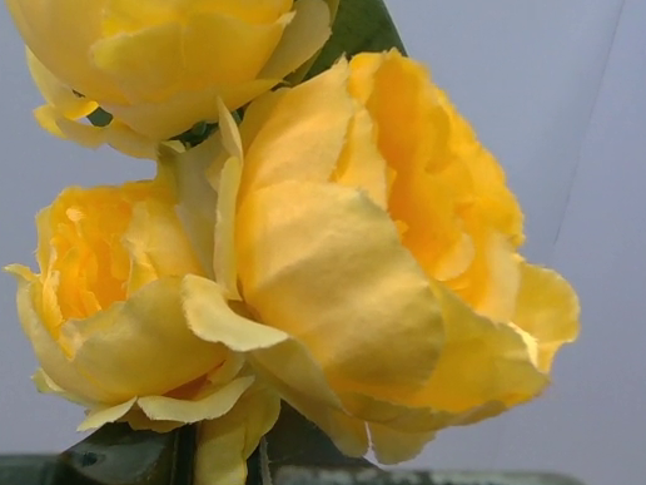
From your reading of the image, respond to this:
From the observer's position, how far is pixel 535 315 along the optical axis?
8.7cm

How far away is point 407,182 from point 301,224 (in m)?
0.020

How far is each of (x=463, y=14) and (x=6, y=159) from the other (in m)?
0.510

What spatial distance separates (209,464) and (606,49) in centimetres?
83.5

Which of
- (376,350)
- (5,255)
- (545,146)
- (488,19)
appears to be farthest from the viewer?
(545,146)

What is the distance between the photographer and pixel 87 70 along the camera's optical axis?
81mm

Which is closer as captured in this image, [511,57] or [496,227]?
[496,227]

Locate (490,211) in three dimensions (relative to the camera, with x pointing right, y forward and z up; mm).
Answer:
(25, 85, 5)

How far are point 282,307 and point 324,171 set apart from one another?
0.78 inches

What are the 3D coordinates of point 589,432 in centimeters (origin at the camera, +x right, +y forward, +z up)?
(36.7, 78.0, -26.6)

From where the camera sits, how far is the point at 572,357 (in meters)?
0.799

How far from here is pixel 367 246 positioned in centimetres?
7.0

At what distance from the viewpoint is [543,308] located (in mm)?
88

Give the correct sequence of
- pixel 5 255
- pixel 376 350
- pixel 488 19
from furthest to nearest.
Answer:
pixel 488 19 → pixel 5 255 → pixel 376 350

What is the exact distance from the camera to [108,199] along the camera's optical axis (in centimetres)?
9.4

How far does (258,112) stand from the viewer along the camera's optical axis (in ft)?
0.289

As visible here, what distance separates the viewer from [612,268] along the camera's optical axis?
757mm

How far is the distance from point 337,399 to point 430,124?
43mm

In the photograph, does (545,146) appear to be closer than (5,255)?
No

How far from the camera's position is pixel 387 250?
0.228 ft

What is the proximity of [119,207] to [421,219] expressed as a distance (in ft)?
0.172

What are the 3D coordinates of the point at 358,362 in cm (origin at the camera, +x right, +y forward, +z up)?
(0.4, 7.1, -1.6)

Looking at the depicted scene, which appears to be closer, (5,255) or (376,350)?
(376,350)
